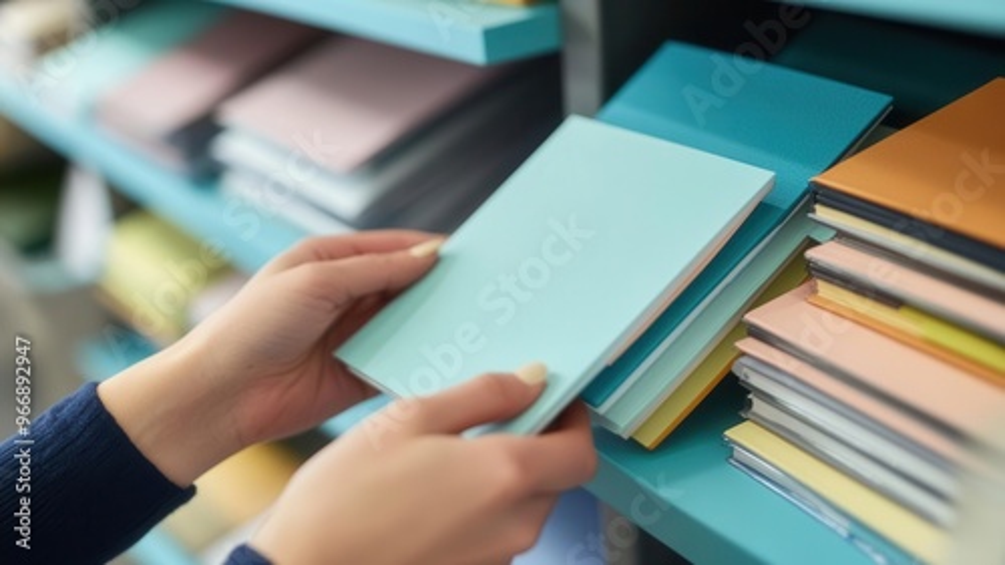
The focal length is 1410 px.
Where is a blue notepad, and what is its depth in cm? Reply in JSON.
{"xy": [561, 266], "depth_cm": 66.2}
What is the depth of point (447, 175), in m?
0.915
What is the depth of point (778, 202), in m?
0.645
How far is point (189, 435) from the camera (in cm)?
76.2
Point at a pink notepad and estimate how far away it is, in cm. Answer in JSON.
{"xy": [352, 99], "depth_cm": 94.0}
